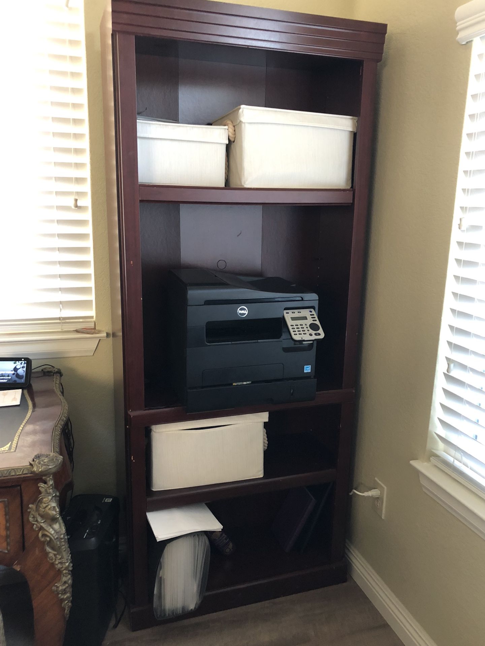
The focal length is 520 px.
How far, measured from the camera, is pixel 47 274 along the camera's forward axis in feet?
5.86

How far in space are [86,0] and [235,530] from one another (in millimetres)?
1949

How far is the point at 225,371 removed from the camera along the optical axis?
154cm

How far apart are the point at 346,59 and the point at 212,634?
1837mm

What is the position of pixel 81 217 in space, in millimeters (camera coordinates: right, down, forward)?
(-552, -361, 1782)

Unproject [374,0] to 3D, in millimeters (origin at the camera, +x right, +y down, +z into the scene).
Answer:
(432, -1062, 1706)

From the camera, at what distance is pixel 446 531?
57.1 inches

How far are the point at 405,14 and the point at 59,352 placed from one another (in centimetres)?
154

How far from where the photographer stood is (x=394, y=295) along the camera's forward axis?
1.64 metres

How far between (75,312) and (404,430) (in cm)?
118

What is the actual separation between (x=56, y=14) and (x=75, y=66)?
0.51ft

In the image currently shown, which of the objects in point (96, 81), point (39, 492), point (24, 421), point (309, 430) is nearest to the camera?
point (39, 492)

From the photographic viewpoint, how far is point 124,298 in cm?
147

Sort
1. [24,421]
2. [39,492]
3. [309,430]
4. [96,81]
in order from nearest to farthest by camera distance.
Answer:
[39,492]
[24,421]
[96,81]
[309,430]

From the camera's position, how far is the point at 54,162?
172 cm

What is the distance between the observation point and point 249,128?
58.8 inches

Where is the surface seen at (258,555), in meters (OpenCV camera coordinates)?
(0.06, 0.86, 1.91)

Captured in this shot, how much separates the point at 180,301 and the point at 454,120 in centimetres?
89

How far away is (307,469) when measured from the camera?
1.81m

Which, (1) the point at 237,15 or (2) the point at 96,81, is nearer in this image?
(1) the point at 237,15

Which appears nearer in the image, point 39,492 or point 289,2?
point 39,492

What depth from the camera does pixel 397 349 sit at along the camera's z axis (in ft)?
5.39
